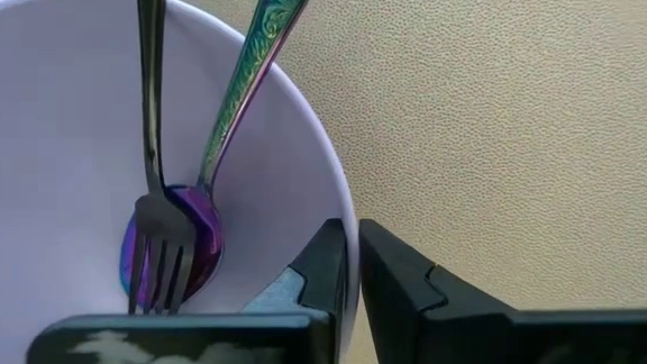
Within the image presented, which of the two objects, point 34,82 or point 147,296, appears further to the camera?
point 147,296

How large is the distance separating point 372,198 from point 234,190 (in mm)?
62

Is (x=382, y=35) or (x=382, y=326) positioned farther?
(x=382, y=35)

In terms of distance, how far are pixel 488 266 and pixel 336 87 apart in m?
0.106

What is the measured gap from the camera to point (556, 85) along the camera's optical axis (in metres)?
0.155

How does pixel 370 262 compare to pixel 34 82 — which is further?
pixel 34 82

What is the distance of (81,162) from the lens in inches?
5.51

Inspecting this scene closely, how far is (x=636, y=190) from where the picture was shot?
15.5 centimetres

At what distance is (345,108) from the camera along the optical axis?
165 mm

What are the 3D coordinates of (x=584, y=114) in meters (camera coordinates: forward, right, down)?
(0.155, 0.112, -0.029)

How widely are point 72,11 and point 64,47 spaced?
15 millimetres

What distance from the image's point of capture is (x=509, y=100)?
157 mm

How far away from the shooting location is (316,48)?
0.539 ft

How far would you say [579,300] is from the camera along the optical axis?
0.161 meters

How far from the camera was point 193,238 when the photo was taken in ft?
0.443

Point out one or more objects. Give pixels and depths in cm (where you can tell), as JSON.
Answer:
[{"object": "matching spoon", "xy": [252, 78]}, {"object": "iridescent fork", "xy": [149, 110], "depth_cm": 11.4}]

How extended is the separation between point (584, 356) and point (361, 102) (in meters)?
0.139

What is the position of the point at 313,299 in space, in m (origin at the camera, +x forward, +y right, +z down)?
(0.062, -0.002, 0.020)
